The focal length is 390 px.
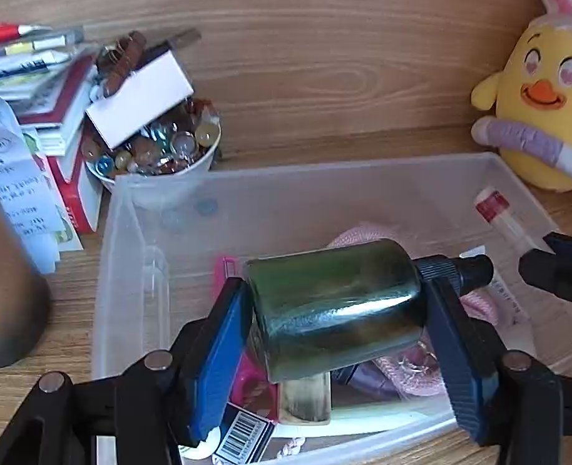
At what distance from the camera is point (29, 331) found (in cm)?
19.8

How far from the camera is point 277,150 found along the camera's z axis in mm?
365

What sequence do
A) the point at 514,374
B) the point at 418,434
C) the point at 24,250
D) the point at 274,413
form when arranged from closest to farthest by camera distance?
the point at 514,374
the point at 418,434
the point at 274,413
the point at 24,250

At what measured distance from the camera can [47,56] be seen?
173 mm

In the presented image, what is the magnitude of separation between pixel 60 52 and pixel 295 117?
8.95 inches

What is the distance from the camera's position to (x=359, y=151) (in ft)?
1.205

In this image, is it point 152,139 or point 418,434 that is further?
point 152,139

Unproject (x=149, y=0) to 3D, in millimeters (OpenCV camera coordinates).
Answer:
(-112, -173, 245)

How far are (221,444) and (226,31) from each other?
287 mm

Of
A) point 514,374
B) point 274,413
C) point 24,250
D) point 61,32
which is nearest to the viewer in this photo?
point 514,374

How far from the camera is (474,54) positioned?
34.1 cm

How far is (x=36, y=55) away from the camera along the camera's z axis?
171 millimetres

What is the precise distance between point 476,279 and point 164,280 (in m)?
0.190

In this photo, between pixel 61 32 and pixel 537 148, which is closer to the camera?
pixel 61 32

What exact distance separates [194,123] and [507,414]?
0.880ft

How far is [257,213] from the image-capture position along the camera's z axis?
0.238m

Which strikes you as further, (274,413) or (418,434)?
(274,413)

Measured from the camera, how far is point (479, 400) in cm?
6.7

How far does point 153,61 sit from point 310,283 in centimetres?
19.1

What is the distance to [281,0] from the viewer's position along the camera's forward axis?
27.1 centimetres

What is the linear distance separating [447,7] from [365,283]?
12.55 inches

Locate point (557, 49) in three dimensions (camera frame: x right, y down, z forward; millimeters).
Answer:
(240, -160, 250)

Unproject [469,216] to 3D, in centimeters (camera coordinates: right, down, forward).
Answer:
(14.6, -1.1, 28.3)
